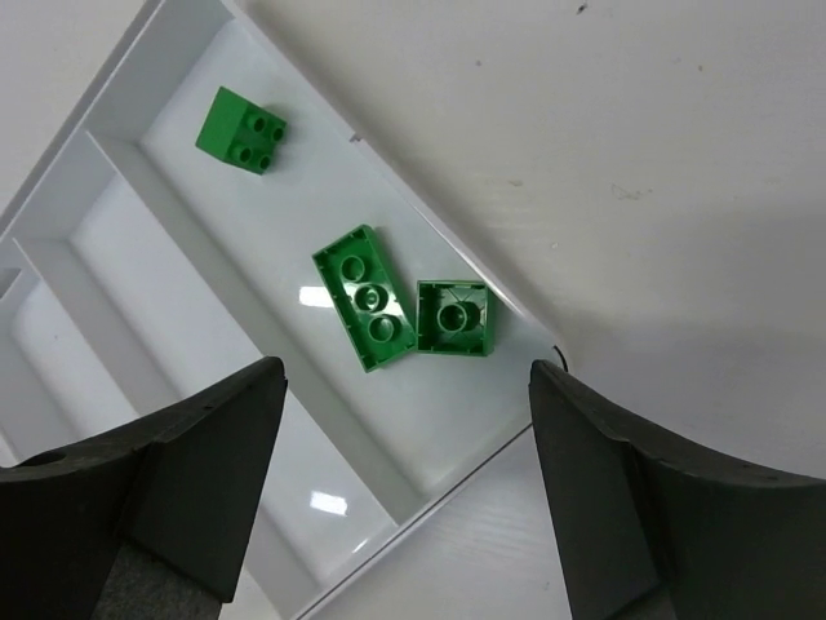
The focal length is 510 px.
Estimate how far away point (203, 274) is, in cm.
25.9
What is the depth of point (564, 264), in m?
0.228
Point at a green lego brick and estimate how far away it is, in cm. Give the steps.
Location: (354, 268)
Endpoints: (341, 239), (396, 356)
Size in pixels = √((396 − 341)² + (356 − 239)²) = 129 px
Real size ≈ 6.3 cm
Distance = focal length × real size / size in pixels = 510 × 6.3 / 129 = 24.9 cm
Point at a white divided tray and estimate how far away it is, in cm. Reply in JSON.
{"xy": [159, 270], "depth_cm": 29.2}
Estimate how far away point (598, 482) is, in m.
0.092
